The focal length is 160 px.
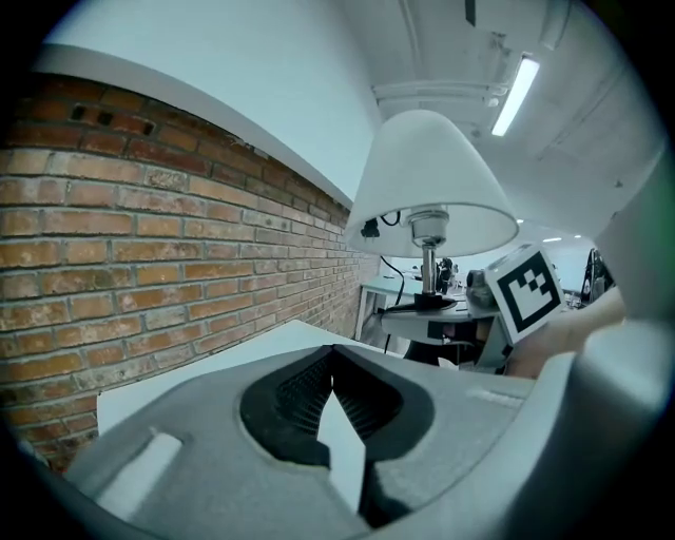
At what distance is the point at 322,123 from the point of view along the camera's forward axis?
0.539m

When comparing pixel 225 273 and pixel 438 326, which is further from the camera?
pixel 225 273

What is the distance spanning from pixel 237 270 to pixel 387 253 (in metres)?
0.469

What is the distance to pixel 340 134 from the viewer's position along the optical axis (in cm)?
68.4

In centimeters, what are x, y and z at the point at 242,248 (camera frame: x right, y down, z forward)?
(-31.3, -6.4, 49.1)

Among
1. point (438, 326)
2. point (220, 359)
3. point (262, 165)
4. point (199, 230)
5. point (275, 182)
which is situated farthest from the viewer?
point (275, 182)

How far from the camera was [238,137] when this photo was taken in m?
0.382

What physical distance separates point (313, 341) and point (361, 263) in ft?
4.026

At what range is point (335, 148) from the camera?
2.189ft

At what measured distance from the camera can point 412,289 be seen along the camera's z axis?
1862 millimetres

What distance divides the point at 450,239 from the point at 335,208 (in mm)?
911

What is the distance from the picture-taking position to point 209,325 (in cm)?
40.2

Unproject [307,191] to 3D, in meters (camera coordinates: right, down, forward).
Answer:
(-0.139, -0.383, 0.751)

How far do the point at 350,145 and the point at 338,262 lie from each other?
0.790m

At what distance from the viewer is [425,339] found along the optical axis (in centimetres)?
14.3

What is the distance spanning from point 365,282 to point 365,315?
688mm

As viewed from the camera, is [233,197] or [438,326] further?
[233,197]

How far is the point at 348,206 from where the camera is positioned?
103.0cm

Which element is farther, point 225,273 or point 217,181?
point 225,273

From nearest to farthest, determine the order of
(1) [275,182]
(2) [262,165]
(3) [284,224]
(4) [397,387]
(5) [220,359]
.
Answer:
(4) [397,387], (5) [220,359], (2) [262,165], (1) [275,182], (3) [284,224]

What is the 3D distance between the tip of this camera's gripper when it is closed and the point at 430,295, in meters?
0.125

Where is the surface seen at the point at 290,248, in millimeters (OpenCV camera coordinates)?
(-203, -87, 709)

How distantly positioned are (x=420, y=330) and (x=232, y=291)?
54.0 centimetres

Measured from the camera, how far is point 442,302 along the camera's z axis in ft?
0.564

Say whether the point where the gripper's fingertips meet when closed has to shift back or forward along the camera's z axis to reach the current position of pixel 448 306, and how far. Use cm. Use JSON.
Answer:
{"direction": "forward", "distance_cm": 4.8}

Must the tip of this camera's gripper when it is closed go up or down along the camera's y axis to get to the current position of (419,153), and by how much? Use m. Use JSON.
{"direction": "up", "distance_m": 0.148}

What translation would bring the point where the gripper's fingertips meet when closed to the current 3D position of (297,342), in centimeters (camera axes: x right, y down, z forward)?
(-15.5, 24.4, 47.8)
